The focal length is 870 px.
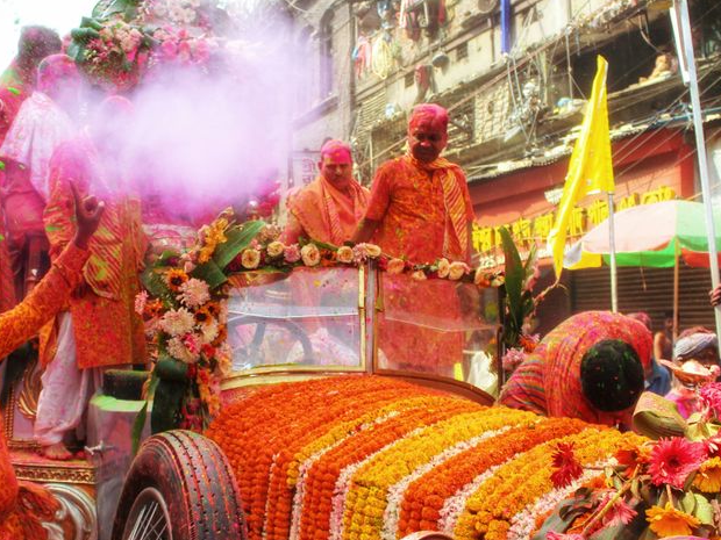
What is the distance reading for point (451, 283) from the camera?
4.31 m

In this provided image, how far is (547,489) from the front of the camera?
7.51 ft

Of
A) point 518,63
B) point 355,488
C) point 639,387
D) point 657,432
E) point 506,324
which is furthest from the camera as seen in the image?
point 518,63

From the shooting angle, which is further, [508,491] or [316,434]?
[316,434]

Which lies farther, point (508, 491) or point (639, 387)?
point (639, 387)

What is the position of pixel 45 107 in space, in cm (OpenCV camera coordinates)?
(-184, -95, 501)

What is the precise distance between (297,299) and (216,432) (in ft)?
2.43

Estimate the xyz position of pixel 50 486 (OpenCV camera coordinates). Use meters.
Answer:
(-1.58, 1.10, 4.36)

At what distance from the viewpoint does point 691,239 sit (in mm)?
8776

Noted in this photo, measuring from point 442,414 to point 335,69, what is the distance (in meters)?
24.1

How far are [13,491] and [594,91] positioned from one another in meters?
7.30

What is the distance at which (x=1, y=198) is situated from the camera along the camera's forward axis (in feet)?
16.6

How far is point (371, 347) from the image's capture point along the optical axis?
3921 mm

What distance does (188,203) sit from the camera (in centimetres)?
586

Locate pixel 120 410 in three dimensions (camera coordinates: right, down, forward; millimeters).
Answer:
(-1187, 695, 4244)

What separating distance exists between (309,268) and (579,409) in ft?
4.50

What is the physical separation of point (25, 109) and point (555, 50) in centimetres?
1341

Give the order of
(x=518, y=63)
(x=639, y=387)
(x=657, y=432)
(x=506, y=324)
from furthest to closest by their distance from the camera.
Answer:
(x=518, y=63) → (x=506, y=324) → (x=639, y=387) → (x=657, y=432)

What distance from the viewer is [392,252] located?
4.85 metres

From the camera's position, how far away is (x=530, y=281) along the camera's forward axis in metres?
4.57

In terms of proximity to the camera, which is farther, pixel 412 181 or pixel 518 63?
pixel 518 63

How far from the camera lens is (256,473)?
10.5ft

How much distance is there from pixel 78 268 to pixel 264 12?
420 cm
